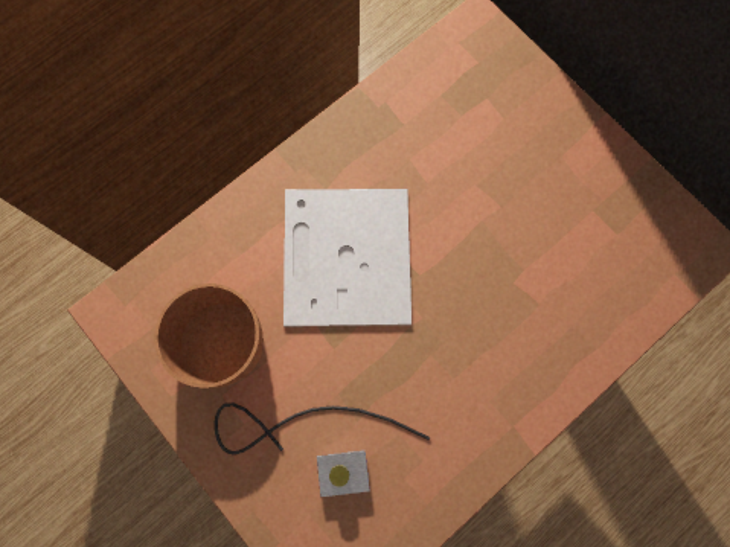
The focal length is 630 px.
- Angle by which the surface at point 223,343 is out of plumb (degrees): 90
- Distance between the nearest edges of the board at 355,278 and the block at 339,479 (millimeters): 172
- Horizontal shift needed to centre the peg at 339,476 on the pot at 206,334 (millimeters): 245
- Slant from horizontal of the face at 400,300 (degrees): 0
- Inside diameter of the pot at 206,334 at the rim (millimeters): 125
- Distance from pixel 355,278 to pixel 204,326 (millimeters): 226
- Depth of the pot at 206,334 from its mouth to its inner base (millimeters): 87
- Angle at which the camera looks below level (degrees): 77
